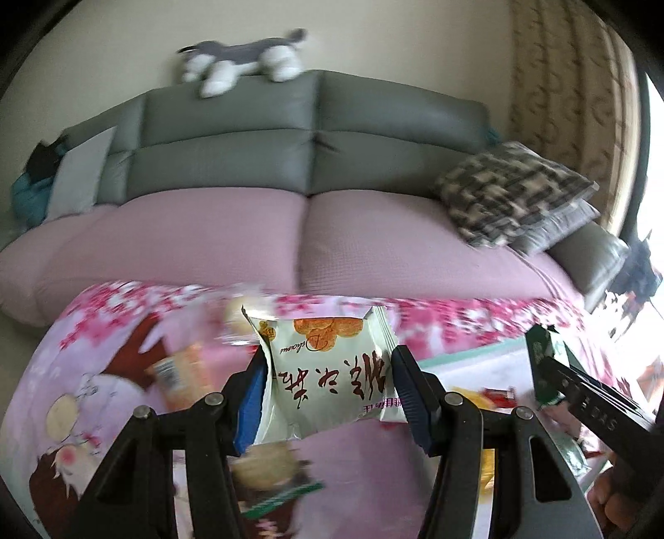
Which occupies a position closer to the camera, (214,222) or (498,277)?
(498,277)

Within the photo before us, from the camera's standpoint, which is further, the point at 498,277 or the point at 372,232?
the point at 372,232

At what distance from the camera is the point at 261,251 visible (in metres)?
0.468

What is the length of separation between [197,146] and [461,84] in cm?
124.3

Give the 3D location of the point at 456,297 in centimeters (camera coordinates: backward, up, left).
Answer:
(-38.6, -1.9, -20.8)

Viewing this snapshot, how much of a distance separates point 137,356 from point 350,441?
9.60 inches

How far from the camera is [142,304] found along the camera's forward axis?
0.293 metres

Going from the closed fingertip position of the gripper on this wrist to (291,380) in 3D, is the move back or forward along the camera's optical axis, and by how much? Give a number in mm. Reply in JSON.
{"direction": "back", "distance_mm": 28}

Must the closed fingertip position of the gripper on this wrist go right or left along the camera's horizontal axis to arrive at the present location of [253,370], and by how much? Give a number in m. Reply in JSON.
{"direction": "left", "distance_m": 0.029}

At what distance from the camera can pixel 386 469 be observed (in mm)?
172

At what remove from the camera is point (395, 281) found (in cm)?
40.6

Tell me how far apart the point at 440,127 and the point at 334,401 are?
1.073 metres

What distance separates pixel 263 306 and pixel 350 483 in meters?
0.200

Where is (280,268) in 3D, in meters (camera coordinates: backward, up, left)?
(-0.449, 0.030, 0.089)

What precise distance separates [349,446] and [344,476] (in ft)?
0.096

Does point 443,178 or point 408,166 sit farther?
point 408,166

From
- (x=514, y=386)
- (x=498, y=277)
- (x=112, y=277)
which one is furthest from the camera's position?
(x=498, y=277)

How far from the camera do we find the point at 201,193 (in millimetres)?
705

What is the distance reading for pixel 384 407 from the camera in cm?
10.3

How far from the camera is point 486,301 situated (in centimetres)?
37.4

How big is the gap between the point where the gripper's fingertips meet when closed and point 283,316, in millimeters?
185

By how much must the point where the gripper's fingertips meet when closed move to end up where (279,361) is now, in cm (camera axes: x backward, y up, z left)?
(2.4, 0.1, 2.2)

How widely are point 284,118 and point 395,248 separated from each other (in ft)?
2.250

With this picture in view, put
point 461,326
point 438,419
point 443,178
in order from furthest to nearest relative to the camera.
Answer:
point 443,178 > point 461,326 > point 438,419

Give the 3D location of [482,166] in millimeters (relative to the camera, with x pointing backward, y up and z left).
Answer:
(-549, 323, -412)

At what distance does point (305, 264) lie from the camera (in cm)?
47.5

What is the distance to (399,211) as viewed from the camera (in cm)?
64.4
